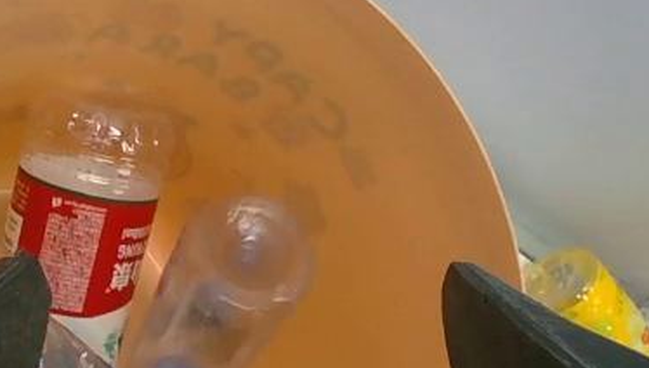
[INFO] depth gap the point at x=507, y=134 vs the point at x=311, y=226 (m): 0.22
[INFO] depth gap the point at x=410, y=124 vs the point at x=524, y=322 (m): 0.18
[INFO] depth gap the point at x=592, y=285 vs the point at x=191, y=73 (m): 0.24
